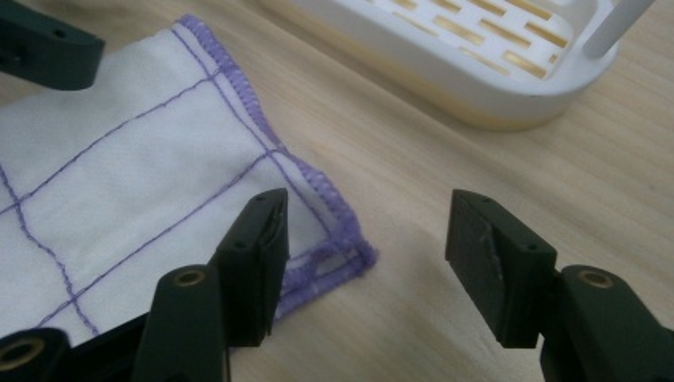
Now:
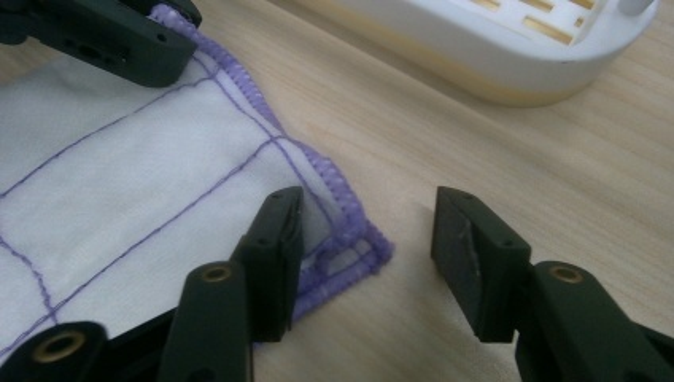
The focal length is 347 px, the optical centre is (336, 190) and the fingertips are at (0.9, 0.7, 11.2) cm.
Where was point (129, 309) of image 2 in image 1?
[142, 298]
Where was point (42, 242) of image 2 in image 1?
[64, 237]
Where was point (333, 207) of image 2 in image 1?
[328, 217]
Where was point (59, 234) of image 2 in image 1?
[80, 231]
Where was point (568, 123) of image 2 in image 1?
[541, 148]
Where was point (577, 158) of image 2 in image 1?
[547, 179]
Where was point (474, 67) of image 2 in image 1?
[457, 96]
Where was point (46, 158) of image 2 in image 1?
[65, 162]
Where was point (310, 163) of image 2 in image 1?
[304, 177]
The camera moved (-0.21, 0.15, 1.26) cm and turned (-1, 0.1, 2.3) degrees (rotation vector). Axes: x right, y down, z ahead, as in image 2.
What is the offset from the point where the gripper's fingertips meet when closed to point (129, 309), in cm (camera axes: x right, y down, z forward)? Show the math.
Same point in image 1: (142, 298)
Lens distortion: small
Corrected for the turn = (142, 298) rotated by (1, -0.1, -2.3) degrees = (147, 299)
Disparity in x = 147 - 129 = 18 px
Pixels from centre = 147 - 336 = -189 px
Depth = (focal length * move right - pixels from centre * move ahead) / disparity = (347 * (-0.21) - (-189) * 1.26) / 18 = (-72.87 - (-238.14)) / 18 = 165.27 / 18 = 9.2 cm
Right of the camera = (x - centre x) * depth / focal length = (129 - 336) * 9.2 / 347 = -5.5 cm
Down from the camera = (y - centre y) * depth / focal length = (309 - 190) * 9.2 / 347 = 3.2 cm
Offset = (right, down, depth) - fingertips = (-5.5, 3.2, 9.2) - (0.9, 0.7, 11.2) = (-6.4, 2.5, -2.0) cm
Is that point where the fingertips would close? no
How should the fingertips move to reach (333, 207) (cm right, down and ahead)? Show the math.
Same point in image 1: (328, 217)
Lens distortion: small
Corrected for the turn = (328, 217) rotated by (1, -0.1, -2.3) degrees = (328, 211)
Disparity in x = 328 - 333 = -5 px, too small to triangulate
Depth by eye ~ 9.1 cm
Right of the camera = (x - centre x) * depth / focal length = (333 - 336) * 9.1 / 347 = -0.1 cm
Down from the camera = (y - centre y) * depth / focal length = (207 - 190) * 9.1 / 347 = 0.4 cm
Offset = (right, down, depth) - fingertips = (-0.1, 0.4, 9.1) - (0.9, 0.7, 11.2) = (-1.0, -0.3, -2.1) cm
Is that point where the fingertips would close? yes
